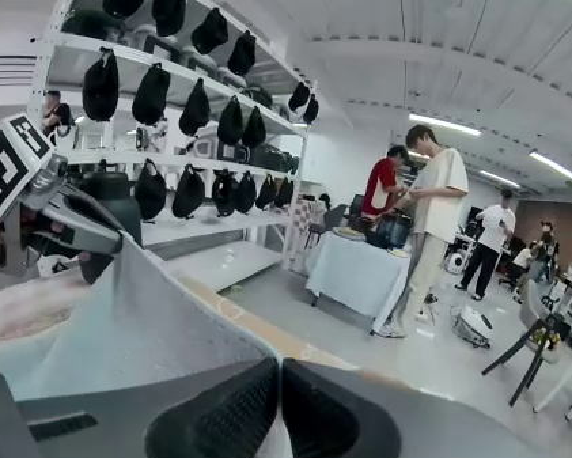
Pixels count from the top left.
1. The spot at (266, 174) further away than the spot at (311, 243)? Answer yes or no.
No
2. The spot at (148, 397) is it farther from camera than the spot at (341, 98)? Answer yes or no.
No
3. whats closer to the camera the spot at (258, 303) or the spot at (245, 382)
The spot at (245, 382)
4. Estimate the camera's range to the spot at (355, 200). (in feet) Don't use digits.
Seventeen feet
